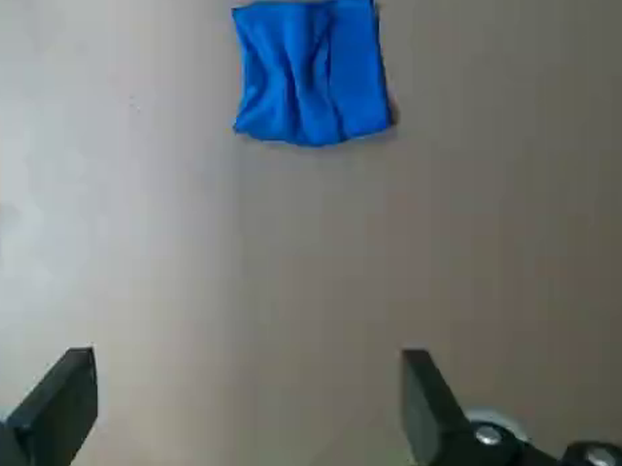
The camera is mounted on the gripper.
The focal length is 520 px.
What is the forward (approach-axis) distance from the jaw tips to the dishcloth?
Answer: 39.6 cm ahead.
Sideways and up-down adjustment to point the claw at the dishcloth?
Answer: 4.2 cm right and 11.5 cm up.
